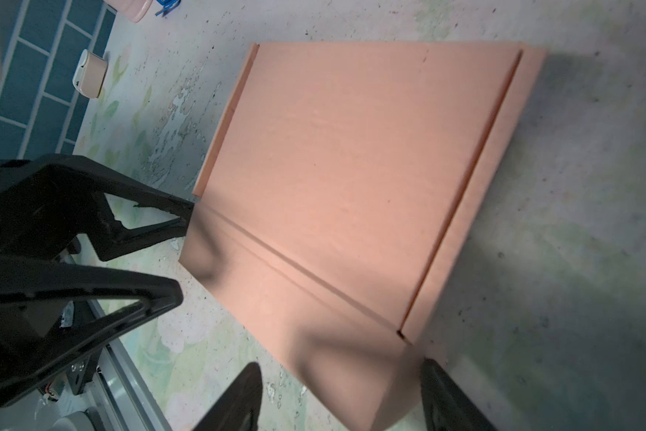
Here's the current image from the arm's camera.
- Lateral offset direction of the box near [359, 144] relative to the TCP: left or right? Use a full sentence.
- The box near [359, 144] lies to the gripper's right.
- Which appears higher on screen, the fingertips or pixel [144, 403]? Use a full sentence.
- The fingertips are higher in the image.
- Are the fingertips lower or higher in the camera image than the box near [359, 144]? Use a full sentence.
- The fingertips are lower in the camera image.
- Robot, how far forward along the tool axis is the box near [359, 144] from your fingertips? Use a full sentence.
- Along the tool axis, the box near [359, 144] sits beyond the tool tip by 5.0 cm.
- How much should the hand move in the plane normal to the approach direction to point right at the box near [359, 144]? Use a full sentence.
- The in-plane displacement from the gripper axis to the box near [359, 144] amounts to 1.1 cm to the right and 7.0 cm up.
